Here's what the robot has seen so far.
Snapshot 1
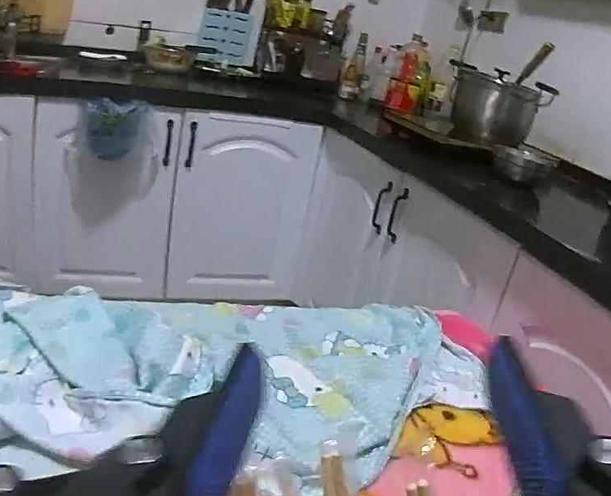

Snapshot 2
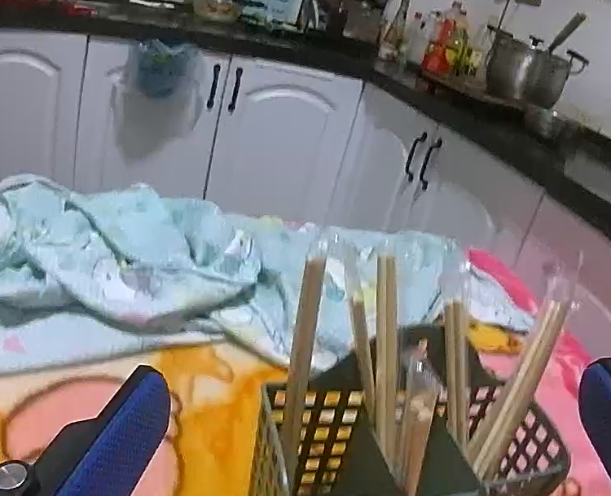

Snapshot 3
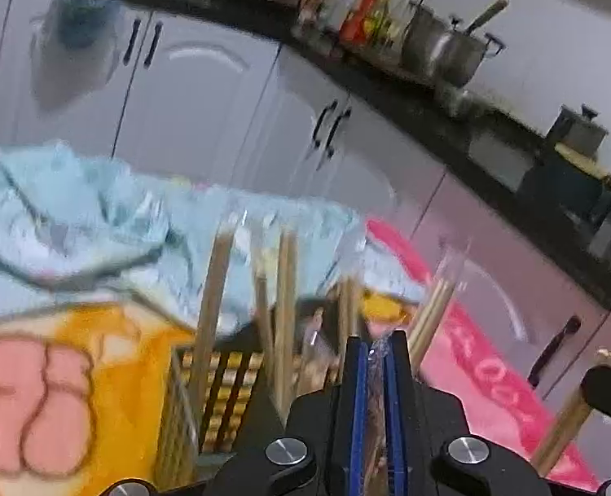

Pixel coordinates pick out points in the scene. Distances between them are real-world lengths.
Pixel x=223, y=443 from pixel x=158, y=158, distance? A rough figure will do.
About 1.31 m
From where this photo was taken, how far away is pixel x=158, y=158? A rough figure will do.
About 1.53 m
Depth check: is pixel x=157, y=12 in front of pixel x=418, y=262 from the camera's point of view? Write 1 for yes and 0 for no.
0
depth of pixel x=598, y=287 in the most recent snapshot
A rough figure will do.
About 0.57 m
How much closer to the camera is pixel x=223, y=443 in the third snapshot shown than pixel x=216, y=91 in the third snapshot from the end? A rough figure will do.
0.98 m
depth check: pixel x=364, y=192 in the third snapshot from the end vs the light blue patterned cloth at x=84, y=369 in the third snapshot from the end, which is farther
Pixel x=364, y=192 in the third snapshot from the end
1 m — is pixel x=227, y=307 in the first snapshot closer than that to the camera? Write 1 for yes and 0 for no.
1
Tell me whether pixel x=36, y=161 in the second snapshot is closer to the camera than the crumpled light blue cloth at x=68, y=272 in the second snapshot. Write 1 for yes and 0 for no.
0
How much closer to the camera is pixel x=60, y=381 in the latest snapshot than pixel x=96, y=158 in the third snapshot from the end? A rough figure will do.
0.89 m
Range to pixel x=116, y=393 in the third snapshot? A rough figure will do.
About 0.37 m
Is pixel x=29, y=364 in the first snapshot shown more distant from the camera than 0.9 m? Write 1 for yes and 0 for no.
0
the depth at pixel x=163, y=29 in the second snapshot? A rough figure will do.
About 1.23 m
